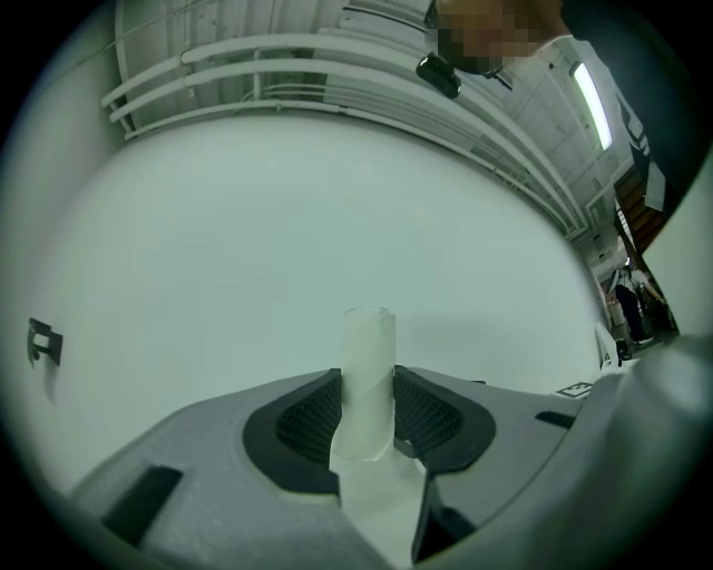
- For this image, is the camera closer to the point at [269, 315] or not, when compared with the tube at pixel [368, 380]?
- no
